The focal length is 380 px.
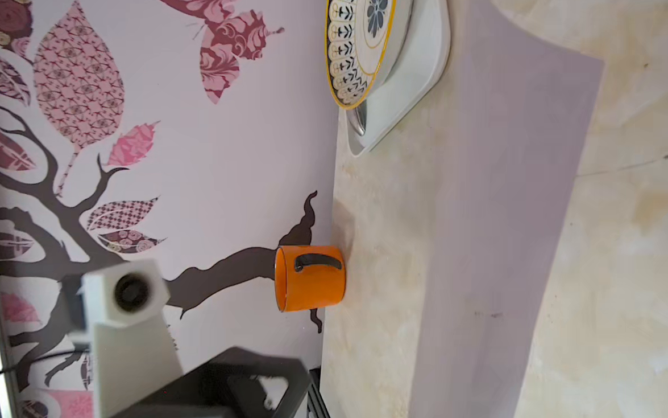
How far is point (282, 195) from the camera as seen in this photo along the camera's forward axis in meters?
0.658

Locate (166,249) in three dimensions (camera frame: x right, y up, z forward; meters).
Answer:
(-0.244, -0.060, 0.629)

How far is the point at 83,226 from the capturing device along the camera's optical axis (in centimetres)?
59.2

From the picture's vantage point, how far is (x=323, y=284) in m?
0.534

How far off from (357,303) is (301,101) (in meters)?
0.311

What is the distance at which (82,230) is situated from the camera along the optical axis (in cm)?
59.3

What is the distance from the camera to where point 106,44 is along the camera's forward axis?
1.824 ft

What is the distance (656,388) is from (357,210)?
0.391 metres

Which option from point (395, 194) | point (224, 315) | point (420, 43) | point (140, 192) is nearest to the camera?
point (420, 43)

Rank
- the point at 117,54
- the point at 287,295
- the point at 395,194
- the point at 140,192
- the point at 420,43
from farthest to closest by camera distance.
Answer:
the point at 140,192, the point at 117,54, the point at 287,295, the point at 395,194, the point at 420,43

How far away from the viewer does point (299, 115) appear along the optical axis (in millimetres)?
639

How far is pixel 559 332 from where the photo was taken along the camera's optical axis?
199 mm

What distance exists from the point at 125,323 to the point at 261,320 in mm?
479

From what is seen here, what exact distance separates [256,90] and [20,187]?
0.315 metres

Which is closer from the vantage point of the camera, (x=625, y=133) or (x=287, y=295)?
(x=625, y=133)

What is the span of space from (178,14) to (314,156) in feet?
0.815

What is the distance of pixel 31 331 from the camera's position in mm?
601

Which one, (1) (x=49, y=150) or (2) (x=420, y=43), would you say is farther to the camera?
(1) (x=49, y=150)

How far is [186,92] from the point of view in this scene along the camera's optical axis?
0.592 metres

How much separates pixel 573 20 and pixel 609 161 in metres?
0.078

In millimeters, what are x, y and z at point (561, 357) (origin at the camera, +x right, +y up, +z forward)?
(132, -81, 197)

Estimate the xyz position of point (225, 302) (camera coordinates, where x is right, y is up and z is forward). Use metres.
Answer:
(-0.172, -0.147, 0.669)

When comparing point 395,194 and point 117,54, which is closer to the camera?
point 395,194
